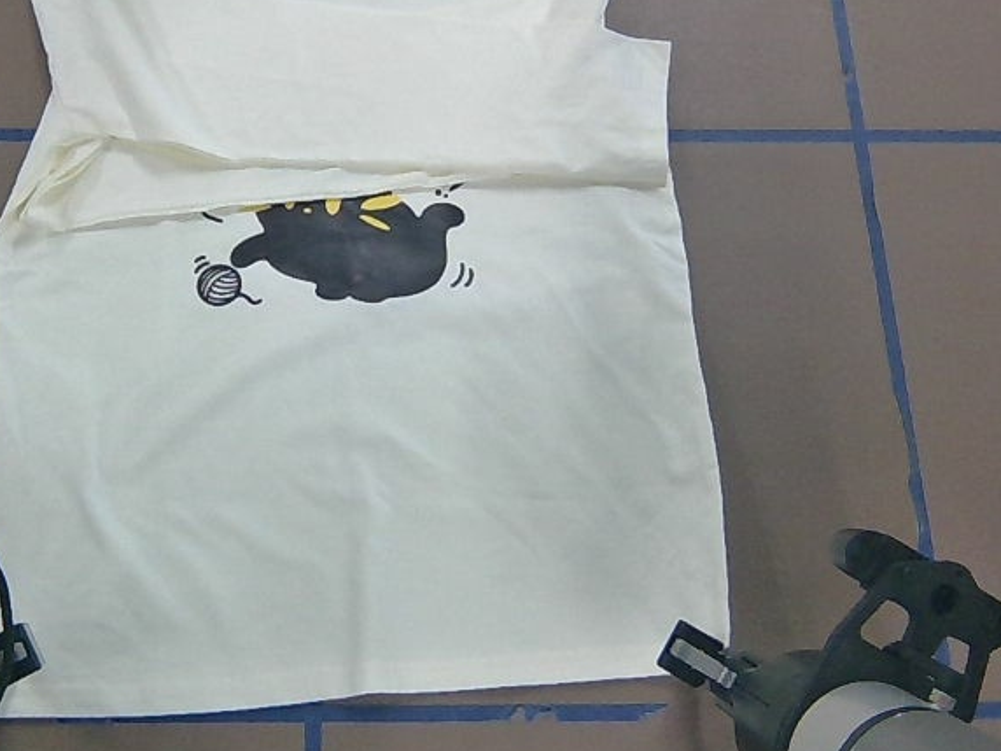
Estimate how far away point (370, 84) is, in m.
0.905
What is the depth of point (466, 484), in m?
0.809
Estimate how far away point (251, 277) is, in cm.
85.7
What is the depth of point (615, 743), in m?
0.757
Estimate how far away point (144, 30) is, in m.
0.923
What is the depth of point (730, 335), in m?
0.852
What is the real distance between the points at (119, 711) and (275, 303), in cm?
28.3
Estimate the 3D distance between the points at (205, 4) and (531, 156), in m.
0.275
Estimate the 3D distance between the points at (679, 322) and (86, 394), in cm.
40.9
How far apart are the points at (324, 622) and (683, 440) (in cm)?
26.6
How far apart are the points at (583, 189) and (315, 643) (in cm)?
36.8
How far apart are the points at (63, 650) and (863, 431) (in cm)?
54.5
